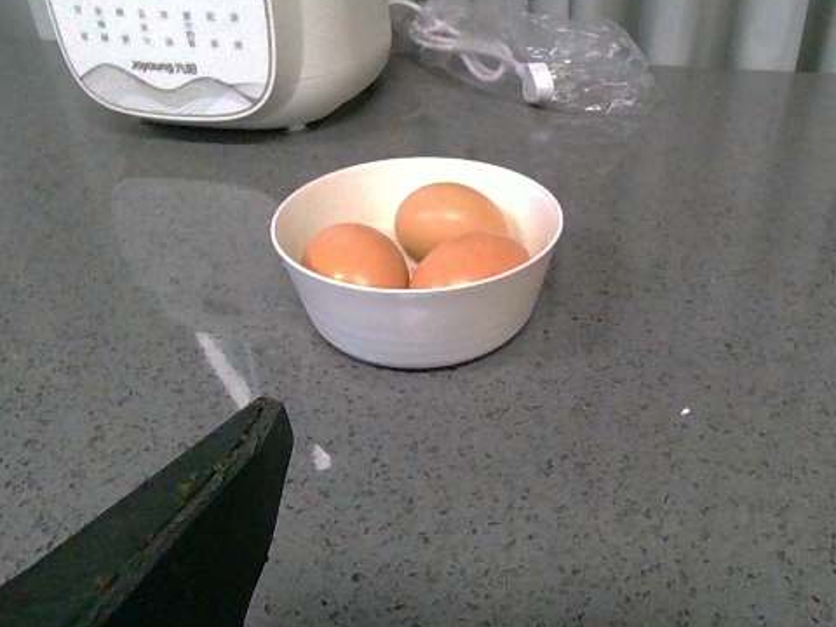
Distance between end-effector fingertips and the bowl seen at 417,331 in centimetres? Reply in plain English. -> Something like 15.6cm.
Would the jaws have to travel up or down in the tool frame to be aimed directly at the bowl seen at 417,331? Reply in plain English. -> Shift down.
